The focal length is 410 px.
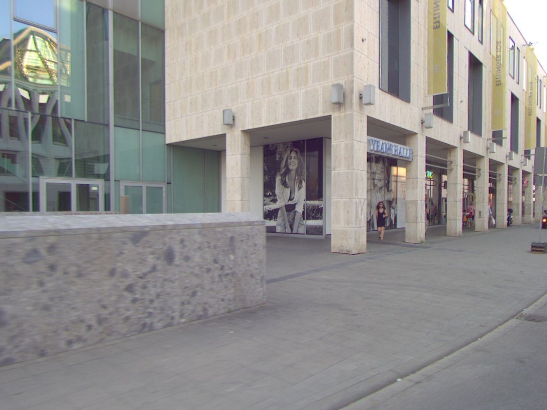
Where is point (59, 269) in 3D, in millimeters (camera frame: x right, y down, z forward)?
(-2200, 644, 4267)

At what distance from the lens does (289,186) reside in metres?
18.6

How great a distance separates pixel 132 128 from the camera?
17.8 m

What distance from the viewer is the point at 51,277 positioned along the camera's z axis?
13.7 feet

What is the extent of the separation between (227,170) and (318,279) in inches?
345

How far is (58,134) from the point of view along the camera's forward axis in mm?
42152

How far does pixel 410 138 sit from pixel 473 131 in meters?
7.24

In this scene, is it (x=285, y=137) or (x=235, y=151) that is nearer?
(x=235, y=151)

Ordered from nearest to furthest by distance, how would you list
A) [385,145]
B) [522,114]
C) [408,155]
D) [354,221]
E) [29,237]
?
1. [29,237]
2. [354,221]
3. [385,145]
4. [408,155]
5. [522,114]

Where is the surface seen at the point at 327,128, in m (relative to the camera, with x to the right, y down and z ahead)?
(2.09, -2.83, 16.10)

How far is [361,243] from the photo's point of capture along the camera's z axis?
12.8 meters

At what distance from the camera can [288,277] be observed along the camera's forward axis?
28.2 ft

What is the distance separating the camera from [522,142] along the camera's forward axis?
102 feet

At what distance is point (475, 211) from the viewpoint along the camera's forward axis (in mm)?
26746

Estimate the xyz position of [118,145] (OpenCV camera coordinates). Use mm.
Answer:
(-6442, -2374, 17335)

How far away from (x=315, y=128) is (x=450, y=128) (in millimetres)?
7116

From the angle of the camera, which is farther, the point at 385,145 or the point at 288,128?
the point at 288,128

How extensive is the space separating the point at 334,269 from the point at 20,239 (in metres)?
6.91

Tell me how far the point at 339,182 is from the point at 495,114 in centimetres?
1602

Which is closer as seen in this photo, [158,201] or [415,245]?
[415,245]

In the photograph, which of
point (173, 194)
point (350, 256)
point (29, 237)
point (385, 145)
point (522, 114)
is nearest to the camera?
point (29, 237)

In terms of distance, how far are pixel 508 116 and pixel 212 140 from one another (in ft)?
67.2

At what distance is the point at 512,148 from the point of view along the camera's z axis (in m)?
27.7
